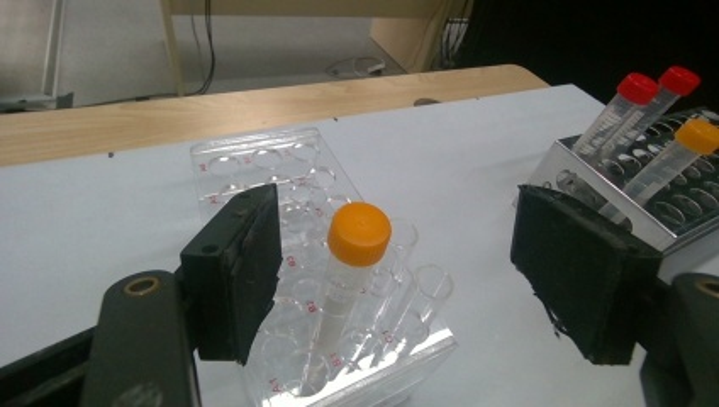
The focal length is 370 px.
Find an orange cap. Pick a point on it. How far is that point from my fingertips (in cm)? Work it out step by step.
Where the fingertips would meet: at (391, 209), depth ≈ 11.2 cm
Orange cap: at (360, 229), depth ≈ 12.3 cm
Forward = object depth − fingertip depth = 12.3 − 11.2 = 1.1 cm
Right of the fingertips ≈ -0.9 cm
Down from the fingertips ≈ 0.7 cm
Straight-line distance = √(forward² + right² + down²) = √(1.1² + (-0.9)² + 0.7²) = 1.6 cm
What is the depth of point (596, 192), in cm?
26.9
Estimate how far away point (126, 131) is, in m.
0.341
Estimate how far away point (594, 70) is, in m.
1.054
